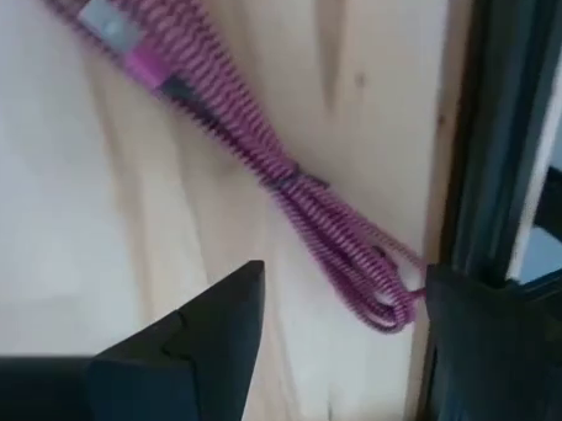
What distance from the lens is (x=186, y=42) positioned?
0.102m

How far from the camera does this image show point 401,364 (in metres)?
0.200

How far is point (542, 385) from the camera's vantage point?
0.193 ft

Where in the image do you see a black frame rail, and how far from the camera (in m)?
(493, 133), 0.133 m

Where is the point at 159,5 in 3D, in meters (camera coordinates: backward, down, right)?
(-0.098, -0.049, -0.029)

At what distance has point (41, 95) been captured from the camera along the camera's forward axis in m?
0.114

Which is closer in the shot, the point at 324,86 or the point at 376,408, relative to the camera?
the point at 324,86

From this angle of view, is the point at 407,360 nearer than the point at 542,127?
No

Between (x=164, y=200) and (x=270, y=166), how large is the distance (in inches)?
1.49

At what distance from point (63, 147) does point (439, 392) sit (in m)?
0.202

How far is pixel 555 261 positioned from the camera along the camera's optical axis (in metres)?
0.174

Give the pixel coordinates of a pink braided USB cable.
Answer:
[282,171]

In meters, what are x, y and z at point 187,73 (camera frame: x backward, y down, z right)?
(-0.106, -0.036, -0.024)

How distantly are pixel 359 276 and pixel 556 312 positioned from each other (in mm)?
76

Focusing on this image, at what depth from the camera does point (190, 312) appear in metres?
0.076

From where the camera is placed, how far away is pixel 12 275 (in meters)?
0.138

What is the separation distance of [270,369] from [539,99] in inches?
6.02

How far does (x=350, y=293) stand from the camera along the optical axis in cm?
15.6

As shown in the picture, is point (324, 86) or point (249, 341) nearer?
point (249, 341)
